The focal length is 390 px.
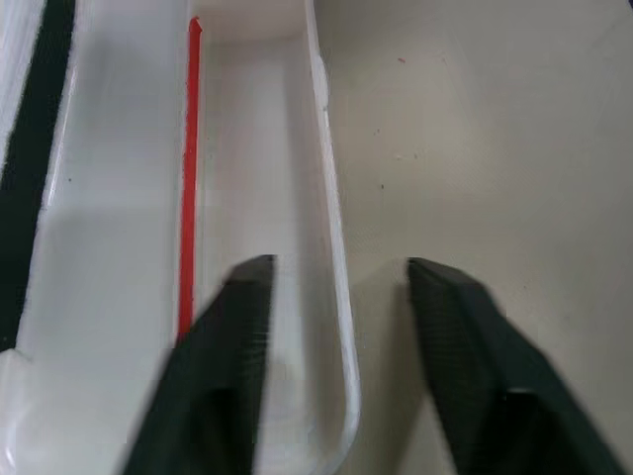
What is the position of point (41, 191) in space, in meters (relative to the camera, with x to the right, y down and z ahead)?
(-0.091, -0.016, 0.128)

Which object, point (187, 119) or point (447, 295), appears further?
point (187, 119)

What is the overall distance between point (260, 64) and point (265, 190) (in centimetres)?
5.0

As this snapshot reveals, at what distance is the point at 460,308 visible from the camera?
74mm

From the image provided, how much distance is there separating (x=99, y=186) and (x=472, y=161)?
121 millimetres

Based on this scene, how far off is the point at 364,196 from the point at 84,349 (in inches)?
3.64

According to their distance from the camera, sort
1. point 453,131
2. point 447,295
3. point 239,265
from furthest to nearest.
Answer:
point 453,131
point 239,265
point 447,295

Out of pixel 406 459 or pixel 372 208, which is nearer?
pixel 406 459

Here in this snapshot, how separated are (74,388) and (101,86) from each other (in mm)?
107

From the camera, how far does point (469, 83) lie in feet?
0.439

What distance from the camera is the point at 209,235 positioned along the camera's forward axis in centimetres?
11.8

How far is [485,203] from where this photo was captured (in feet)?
0.382

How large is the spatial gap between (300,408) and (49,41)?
15.9 centimetres

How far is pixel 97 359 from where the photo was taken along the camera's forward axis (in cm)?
10.8

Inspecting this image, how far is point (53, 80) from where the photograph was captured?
0.468 feet

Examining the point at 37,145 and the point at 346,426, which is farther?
the point at 37,145

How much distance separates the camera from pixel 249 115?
132mm

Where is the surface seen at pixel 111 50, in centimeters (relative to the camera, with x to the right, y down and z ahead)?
(-8.0, -7.3, 15.0)

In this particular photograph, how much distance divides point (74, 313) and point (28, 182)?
0.048 meters

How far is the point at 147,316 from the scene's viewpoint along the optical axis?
0.363ft

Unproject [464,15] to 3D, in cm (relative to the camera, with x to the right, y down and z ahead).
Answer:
(5.6, -8.4, 14.5)

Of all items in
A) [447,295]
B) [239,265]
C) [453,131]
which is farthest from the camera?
[453,131]

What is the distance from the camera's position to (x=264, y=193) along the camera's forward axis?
0.122m
